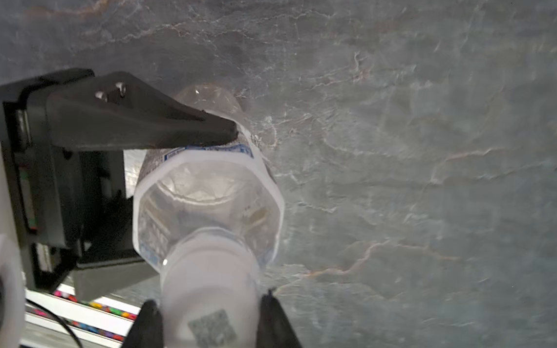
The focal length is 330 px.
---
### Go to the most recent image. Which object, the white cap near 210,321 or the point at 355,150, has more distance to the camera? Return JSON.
{"estimate": "point at 355,150"}

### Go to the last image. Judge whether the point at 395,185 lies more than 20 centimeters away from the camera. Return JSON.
{"estimate": true}

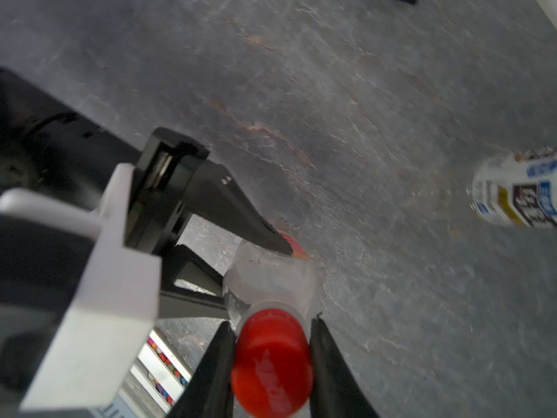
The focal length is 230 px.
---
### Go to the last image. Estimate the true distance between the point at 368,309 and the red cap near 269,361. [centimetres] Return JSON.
{"estimate_cm": 30.6}

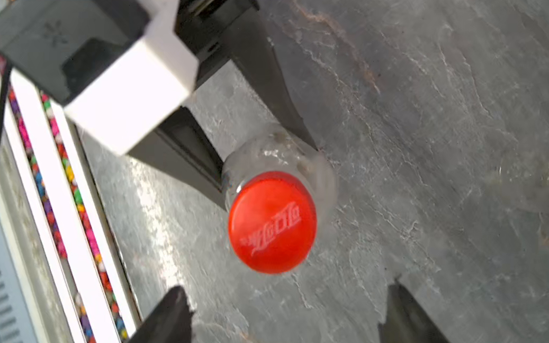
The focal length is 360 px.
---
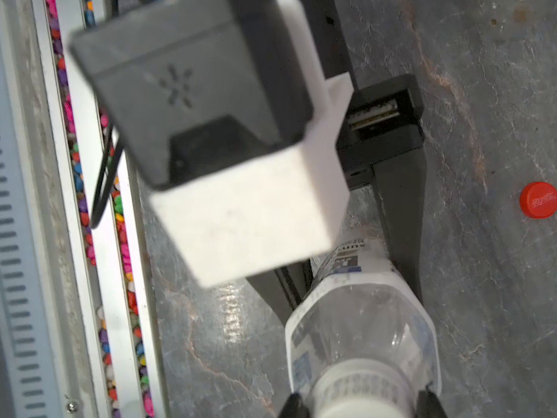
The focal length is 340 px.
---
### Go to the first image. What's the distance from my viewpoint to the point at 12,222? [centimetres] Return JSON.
{"estimate_cm": 13.1}

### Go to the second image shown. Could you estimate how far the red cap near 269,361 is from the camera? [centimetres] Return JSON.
{"estimate_cm": 7.5}

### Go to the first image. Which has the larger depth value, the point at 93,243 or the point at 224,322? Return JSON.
{"estimate": "point at 93,243"}

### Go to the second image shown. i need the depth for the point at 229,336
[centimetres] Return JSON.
{"estimate_cm": 7.9}

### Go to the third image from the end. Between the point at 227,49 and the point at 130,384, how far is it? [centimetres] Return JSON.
{"estimate_cm": 45.0}

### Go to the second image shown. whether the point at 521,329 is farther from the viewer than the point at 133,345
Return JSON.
{"estimate": true}

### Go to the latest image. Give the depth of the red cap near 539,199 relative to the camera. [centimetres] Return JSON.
{"estimate_cm": 23.9}

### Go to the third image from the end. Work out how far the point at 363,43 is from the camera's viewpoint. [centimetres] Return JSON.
{"estimate_cm": 32.8}

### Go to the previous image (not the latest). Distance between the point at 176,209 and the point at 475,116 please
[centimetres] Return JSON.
{"estimate_cm": 32.1}

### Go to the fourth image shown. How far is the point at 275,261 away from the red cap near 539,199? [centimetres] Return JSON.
{"estimate_cm": 27.7}

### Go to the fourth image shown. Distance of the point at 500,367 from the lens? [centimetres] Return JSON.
{"estimate_cm": 25.7}

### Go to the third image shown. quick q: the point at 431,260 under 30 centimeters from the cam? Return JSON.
{"estimate": false}

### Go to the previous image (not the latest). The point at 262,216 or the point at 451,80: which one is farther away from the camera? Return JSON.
{"estimate": "point at 451,80"}

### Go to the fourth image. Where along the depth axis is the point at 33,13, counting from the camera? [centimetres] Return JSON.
{"estimate_cm": 34.3}

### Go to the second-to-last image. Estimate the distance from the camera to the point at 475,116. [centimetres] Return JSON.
{"estimate_cm": 36.5}

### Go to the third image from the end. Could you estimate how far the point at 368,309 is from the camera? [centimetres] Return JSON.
{"estimate_cm": 33.9}

